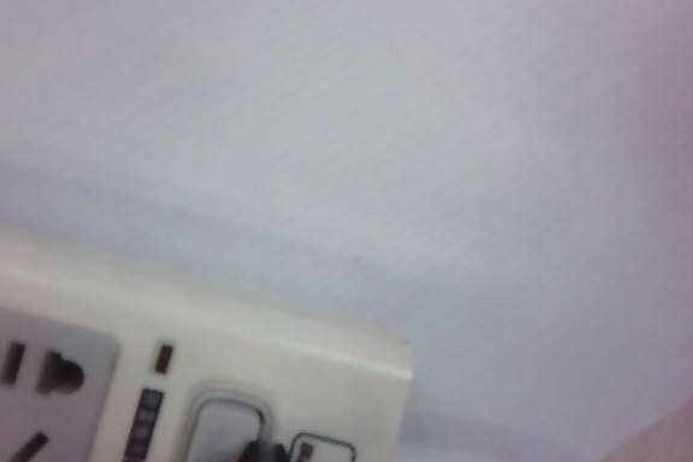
Suppose someone at the camera is told the power strip is rightward of the button at (227, 425). Were they told the truth?
No
After turning this image a quarter turn clockwise, is the power strip below or above the button at (227, 425)?
Above
